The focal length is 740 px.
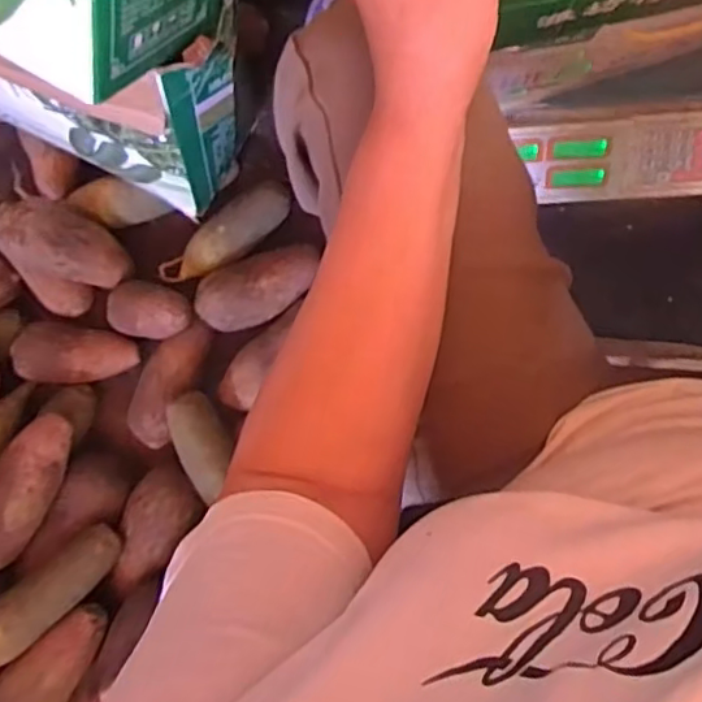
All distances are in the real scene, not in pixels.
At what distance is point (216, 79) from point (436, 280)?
32.4cm

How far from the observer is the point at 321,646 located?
28.7 centimetres

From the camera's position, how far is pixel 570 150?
729mm

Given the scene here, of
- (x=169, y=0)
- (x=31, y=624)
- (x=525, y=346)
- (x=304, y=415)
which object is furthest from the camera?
(x=31, y=624)

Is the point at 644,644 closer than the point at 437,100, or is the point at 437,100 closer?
the point at 644,644

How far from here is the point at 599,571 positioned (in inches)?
11.55

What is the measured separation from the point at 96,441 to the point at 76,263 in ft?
0.637

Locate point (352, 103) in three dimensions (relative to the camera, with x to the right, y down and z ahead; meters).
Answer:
(0.001, -0.121, 0.352)

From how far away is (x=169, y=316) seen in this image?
0.750 metres

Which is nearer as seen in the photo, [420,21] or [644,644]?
[644,644]

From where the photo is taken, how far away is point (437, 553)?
313mm

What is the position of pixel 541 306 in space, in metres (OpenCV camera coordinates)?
(0.114, -0.027, 0.435)

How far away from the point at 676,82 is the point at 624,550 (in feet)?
1.806

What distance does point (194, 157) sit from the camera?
66.7cm

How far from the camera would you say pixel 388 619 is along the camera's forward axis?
29.0cm

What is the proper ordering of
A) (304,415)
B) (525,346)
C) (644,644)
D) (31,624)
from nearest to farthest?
(644,644) → (304,415) → (525,346) → (31,624)

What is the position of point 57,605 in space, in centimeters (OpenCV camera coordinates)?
(-27.0, 23.2, 74.1)

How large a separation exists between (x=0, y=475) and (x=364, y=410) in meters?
0.516

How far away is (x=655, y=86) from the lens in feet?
2.233

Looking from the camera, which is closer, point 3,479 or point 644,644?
point 644,644

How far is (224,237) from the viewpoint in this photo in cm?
77.5

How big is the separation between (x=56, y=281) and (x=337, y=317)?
51.8 cm

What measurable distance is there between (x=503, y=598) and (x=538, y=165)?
553 mm
